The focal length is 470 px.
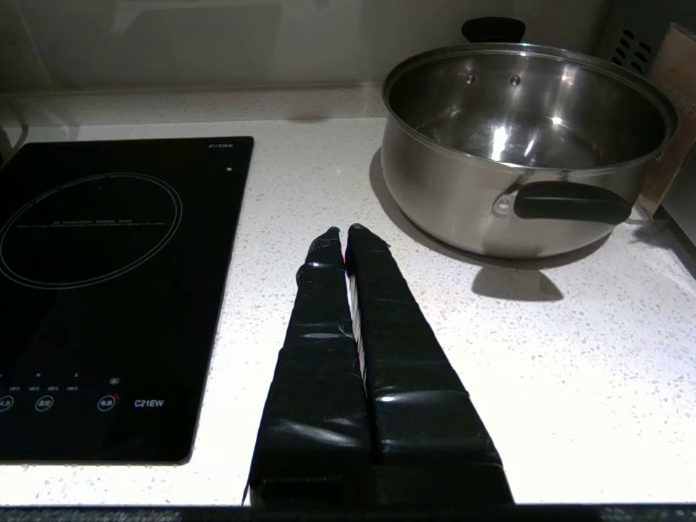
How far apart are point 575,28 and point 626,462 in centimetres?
47.8

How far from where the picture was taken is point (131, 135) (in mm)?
533

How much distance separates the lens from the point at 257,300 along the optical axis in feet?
1.18

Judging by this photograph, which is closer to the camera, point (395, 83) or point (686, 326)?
point (686, 326)

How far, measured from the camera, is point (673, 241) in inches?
16.18

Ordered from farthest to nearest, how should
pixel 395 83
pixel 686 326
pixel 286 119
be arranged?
pixel 286 119 → pixel 395 83 → pixel 686 326

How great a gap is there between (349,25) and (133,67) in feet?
0.93

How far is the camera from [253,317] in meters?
0.35

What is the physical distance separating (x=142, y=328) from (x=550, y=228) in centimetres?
30.6

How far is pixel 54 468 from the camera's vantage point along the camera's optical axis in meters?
0.27

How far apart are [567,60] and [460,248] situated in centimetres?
20.8

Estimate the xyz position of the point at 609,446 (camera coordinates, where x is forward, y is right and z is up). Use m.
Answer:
(0.285, 0.153, -0.109)

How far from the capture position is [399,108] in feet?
1.39

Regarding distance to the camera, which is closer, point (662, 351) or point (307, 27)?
point (662, 351)

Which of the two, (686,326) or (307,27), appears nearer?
(686,326)

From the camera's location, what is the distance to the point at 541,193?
0.27 meters

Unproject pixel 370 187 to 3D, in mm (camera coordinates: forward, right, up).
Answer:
(455, 20, 71)

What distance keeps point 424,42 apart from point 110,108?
396 mm

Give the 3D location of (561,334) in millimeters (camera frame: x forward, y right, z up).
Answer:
(339, 149, -52)

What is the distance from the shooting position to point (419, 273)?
0.38 metres

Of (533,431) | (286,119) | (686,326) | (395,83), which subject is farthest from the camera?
(286,119)

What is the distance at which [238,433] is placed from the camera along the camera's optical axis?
11.33 inches

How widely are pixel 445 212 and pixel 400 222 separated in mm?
64
